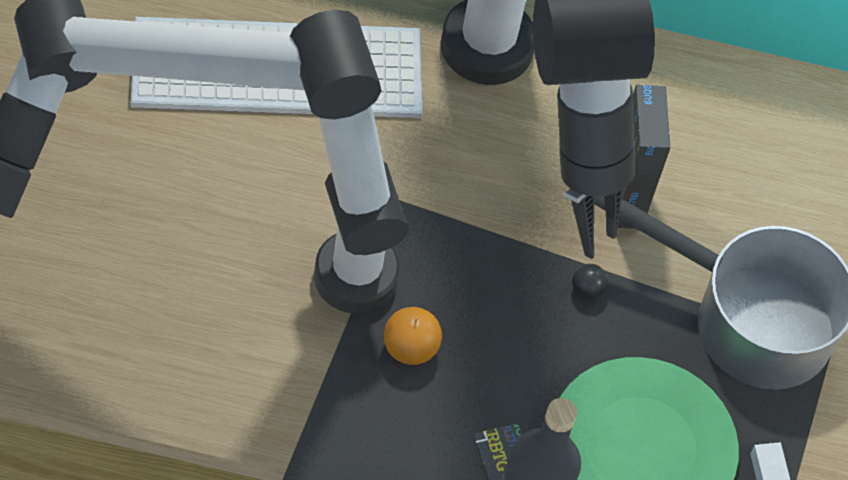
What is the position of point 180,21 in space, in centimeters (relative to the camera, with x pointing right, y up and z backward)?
(-30.5, 27.3, -286.4)

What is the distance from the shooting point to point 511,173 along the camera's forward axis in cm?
281.5

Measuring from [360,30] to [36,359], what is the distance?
1.964 feet

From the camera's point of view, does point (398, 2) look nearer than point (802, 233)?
No

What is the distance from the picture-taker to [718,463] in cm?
262.5

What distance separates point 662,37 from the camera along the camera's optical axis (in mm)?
2945

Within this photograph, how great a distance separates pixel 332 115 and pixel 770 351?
62.7 centimetres

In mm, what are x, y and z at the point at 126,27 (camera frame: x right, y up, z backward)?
(-312, 223, -2402)

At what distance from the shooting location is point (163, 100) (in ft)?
9.189

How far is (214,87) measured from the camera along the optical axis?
281.5cm

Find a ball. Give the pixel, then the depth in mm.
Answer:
[590, 281], 2699 mm

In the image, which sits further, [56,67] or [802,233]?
[802,233]

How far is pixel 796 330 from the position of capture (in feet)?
8.975

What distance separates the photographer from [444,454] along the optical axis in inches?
102.69

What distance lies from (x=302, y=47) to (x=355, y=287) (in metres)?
0.451

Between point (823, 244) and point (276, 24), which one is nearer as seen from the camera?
point (823, 244)

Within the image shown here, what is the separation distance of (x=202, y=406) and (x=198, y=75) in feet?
1.429

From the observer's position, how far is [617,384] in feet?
8.747
